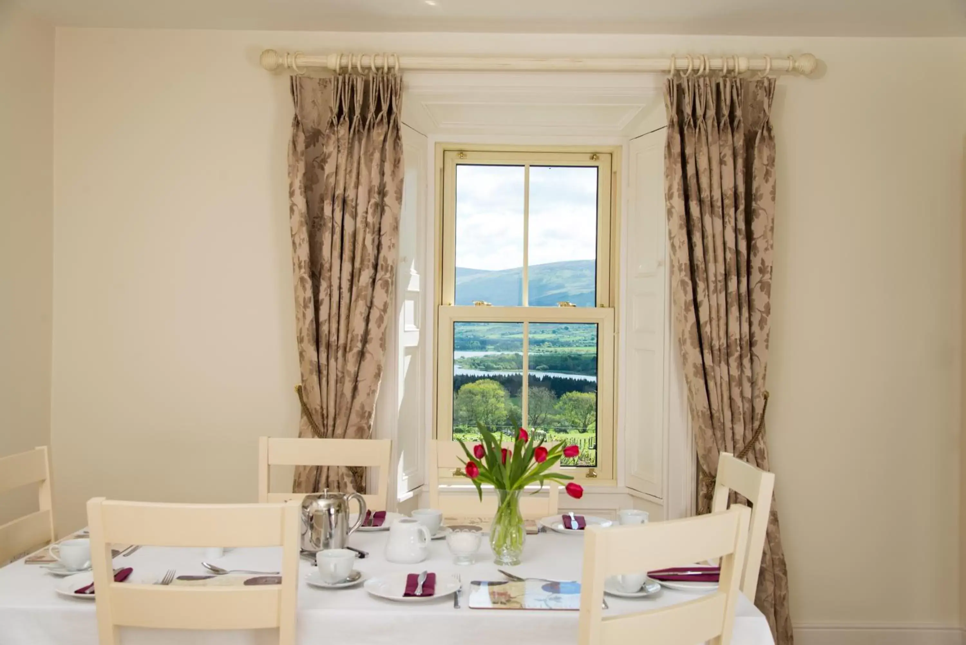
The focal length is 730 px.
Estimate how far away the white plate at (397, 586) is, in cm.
164.6
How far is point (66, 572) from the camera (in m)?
1.740
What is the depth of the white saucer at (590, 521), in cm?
222.9
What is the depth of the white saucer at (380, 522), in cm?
224.2
